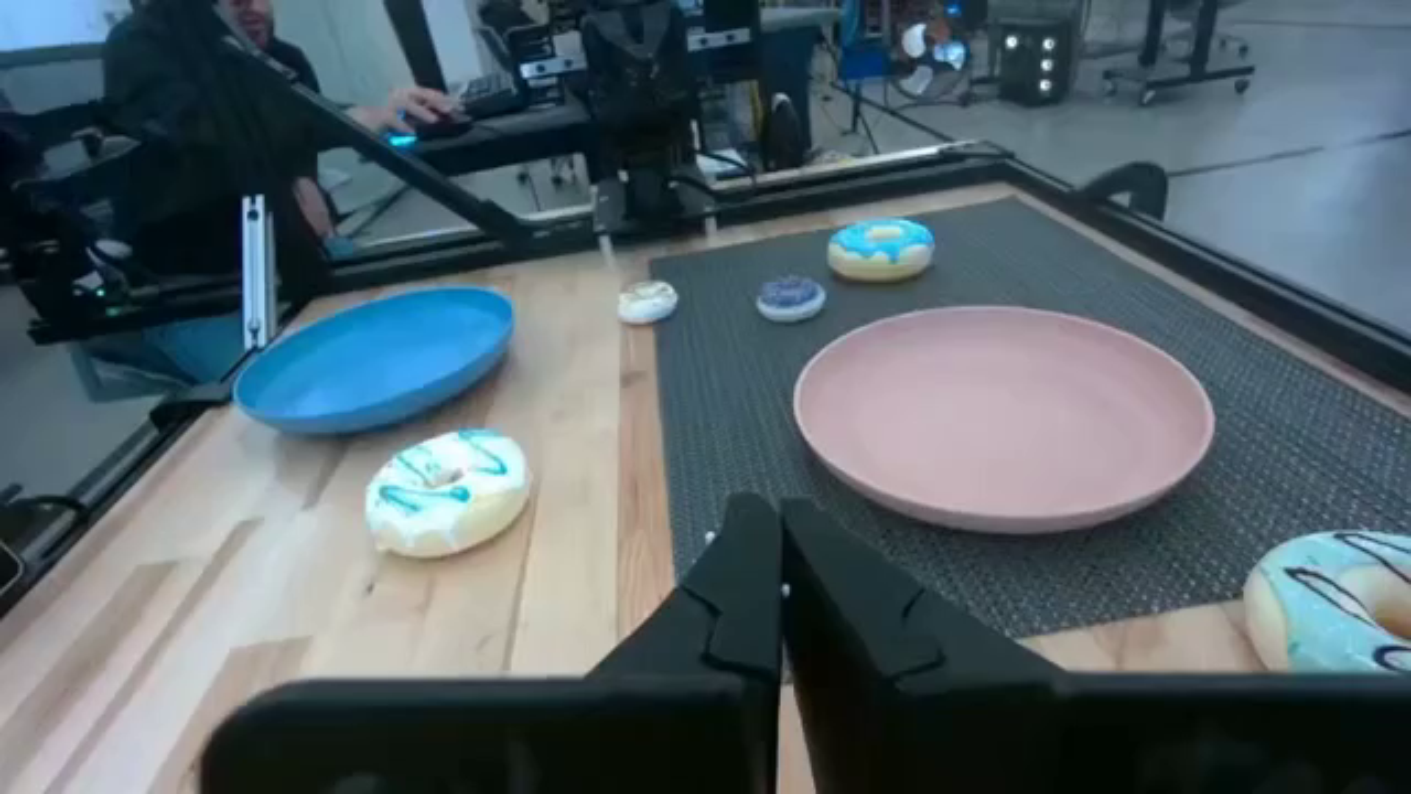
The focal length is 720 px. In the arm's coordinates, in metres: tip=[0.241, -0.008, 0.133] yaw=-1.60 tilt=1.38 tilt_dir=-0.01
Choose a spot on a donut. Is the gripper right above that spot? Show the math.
Donut: pixel (448, 492)
Spot straight below the gripper: below the picture
Offset right in the picture ≈ -0.151 m
Offset up in the picture ≈ 0.191 m
Picture right, in the arm's axes = (cos(yaw), sin(yaw)) = (cos(-1.60), sin(-1.60)) = (-0.029, -1.000)
Picture up, in the arm's axes = (-sin(yaw), cos(yaw)) = (1.000, -0.029)
Move = offset right × picture right + offset up × picture up = -0.151 × (-0.029, -1.000) + 0.191 × (1.000, -0.029) = (0.195, 0.145) m
Goal = tip + move = (0.241, -0.008) + (0.195, 0.145) = (0.436, 0.137) m
Length of the move = √(0.195² + 0.145²) = 0.243 m
Lined up (within 0.02 m)? 0.243 ≥ 0.02, so no
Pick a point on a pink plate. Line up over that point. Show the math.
Pink plate: pixel (1002, 417)
Spot straight below the gripper: below the picture
Offset right in the picture ≈ 0.132 m
Offset up in the picture ≈ 0.237 m
Picture right, in the arm's axes = (cos(yaw), sin(yaw)) = (cos(-1.60), sin(-1.60)) = (-0.029, -1.000)
Picture up, in the arm's axes = (-sin(yaw), cos(yaw)) = (1.000, -0.029)
Move = offset right × picture right + offset up × picture up = 0.132 × (-0.029, -1.000) + 0.237 × (1.000, -0.029) = (0.233, -0.139) m
Goal = tip + move = (0.241, -0.008) + (0.233, -0.139) = (0.474, -0.147) m
Length of the move = √(0.233² + (-0.139)²) = 0.271 m
Lined up to begin with (within 0.02 m)? 0.271 ≥ 0.02, so no
